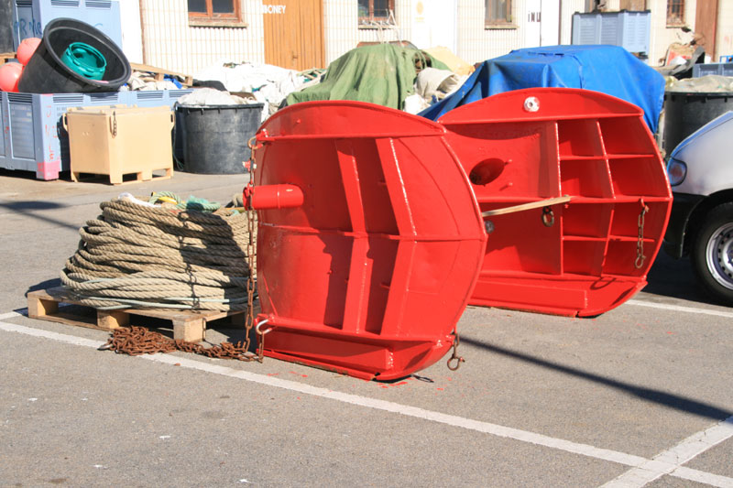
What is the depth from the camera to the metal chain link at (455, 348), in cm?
494.5
